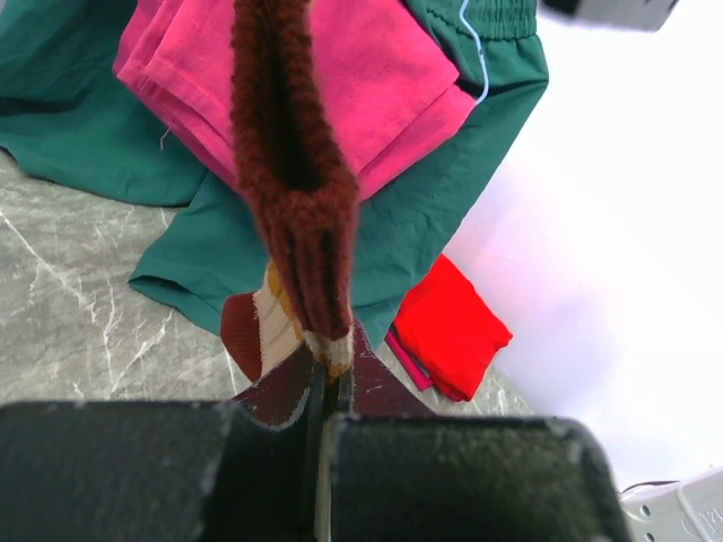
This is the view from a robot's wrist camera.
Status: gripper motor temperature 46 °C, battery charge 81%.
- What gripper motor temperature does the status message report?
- The status message reports a gripper motor temperature of 46 °C.
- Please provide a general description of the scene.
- A dark gripper holds a knitted item in reddish brown, cream and mustard above a grey, veined surface. Behind it lie a green garment with a drawstring and a folded pink cloth, while a folded red cloth rests nearby. A plain white area fills much of the right side.
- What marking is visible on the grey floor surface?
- The grey surface has a marble-like pattern of pale, irregular veins.
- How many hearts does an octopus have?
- An octopus has three hearts.
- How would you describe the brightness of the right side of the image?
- The right side is very bright, with the white area appearing nearly washed out.
- From this vantage point, how far off is the spot at pixel <428, 251>?
- approximately 50.9 cm
- I need the actual distance from the maroon-cuffed sock located at <296, 169> to the spot at pixel <454, 78>, not the on-screen one.
- approximately 36.2 cm
